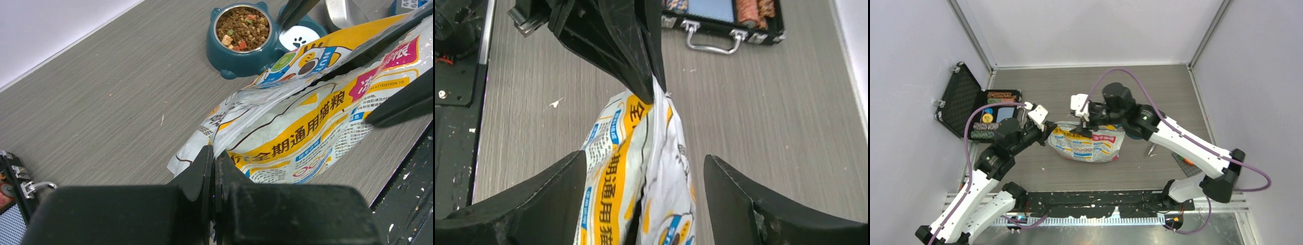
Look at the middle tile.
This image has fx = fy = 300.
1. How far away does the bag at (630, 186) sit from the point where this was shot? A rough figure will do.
20 centimeters
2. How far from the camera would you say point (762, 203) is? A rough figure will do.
8 centimeters
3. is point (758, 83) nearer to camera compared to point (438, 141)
no
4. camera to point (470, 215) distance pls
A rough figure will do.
7 centimeters
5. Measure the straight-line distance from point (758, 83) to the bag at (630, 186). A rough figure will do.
45 centimeters
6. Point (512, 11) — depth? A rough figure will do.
17 centimeters
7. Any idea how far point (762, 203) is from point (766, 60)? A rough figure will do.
57 centimeters
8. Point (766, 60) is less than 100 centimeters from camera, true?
yes
